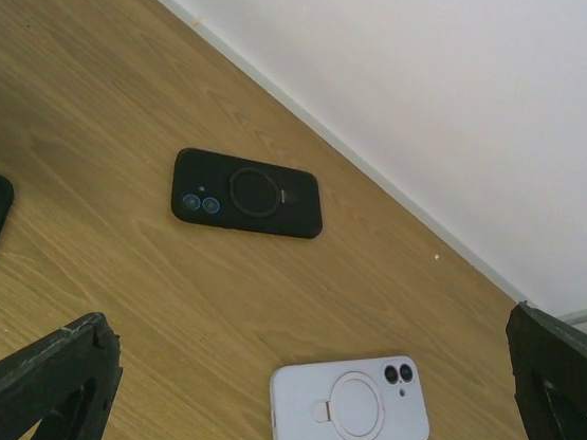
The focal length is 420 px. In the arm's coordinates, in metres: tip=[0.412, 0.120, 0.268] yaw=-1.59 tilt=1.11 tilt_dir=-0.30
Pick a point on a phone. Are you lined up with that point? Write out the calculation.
Phone: pixel (363, 401)
Spot straight below the gripper: (137, 418)
Error right in the image ~ 0.181 m
Error up in the image ~ 0.018 m
Image right, in the arm's axes = (cos(yaw), sin(yaw)) = (cos(-1.59), sin(-1.59)) = (-0.019, -1.000)
Image up, in the arm's axes = (-sin(yaw), cos(yaw)) = (1.000, -0.019)
Move = error right * image right + error up * image up = 0.181 * (-0.019, -1.000) + 0.018 * (1.000, -0.019) = (0.015, -0.181) m
Goal = tip + move = (0.412, 0.120) + (0.015, -0.181) = (0.427, -0.061) m
Length of the move = sqrt(0.015**2 + (-0.181)**2) = 0.182 m
Lined up (within 0.02 m)? 0.182 >= 0.02, so no
